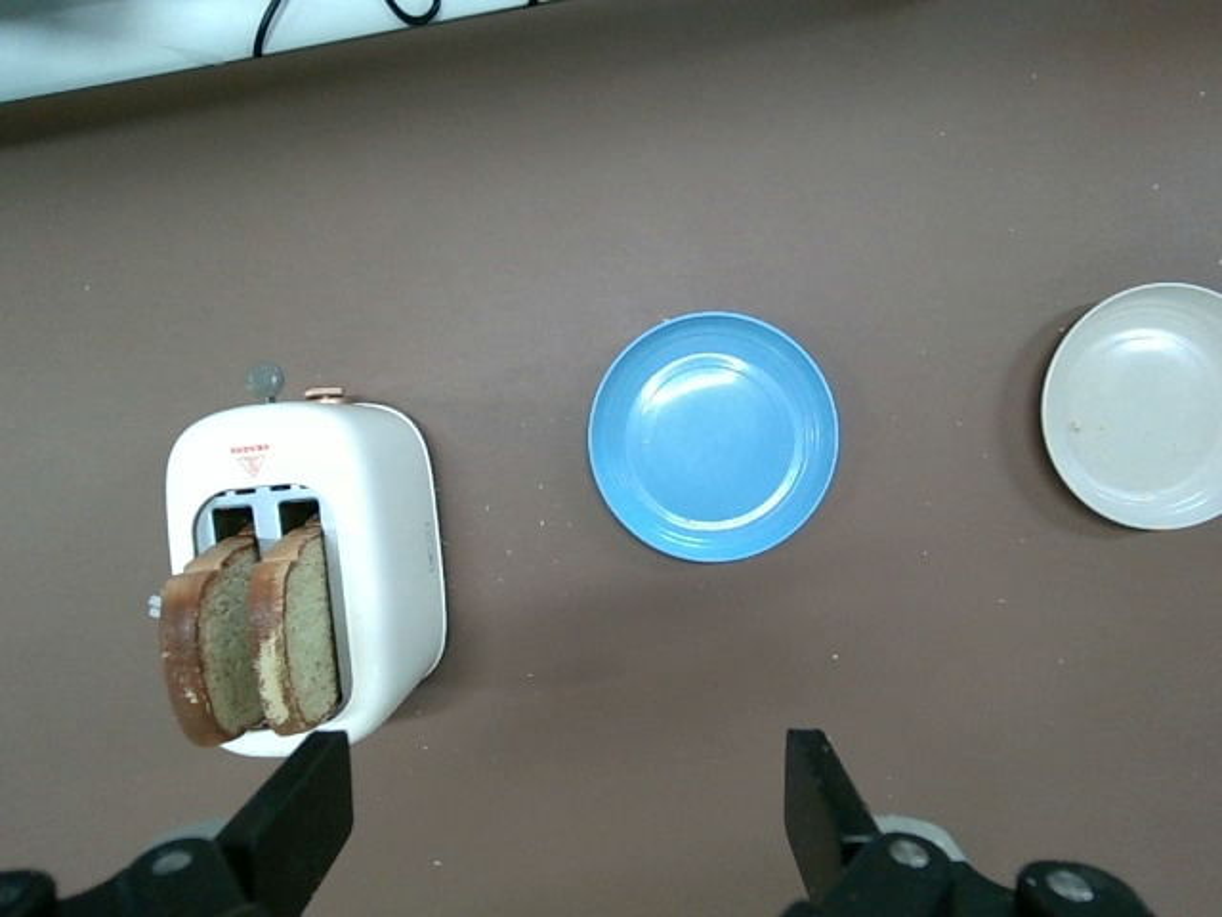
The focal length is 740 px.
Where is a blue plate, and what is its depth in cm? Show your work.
Position in the image: (715, 430)
Endpoints: (589, 437), (837, 437)
Apparent size = 837 - 589 = 248 px
True size: about 19.7 cm
Depth = focal length * true size / apparent size = 740 * 19.7 / 248 = 58.8 cm
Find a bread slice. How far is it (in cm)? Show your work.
Position in the image: (201, 629)
Endpoints: (206, 550), (213, 743)
Apparent size = sqrt((213 - 206)^2 + (743 - 550)^2) = 193 px
True size: about 10.5 cm
Depth = focal length * true size / apparent size = 740 * 10.5 / 193 = 40.3 cm
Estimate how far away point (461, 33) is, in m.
0.59
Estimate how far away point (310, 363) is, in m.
0.61
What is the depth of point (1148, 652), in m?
0.62
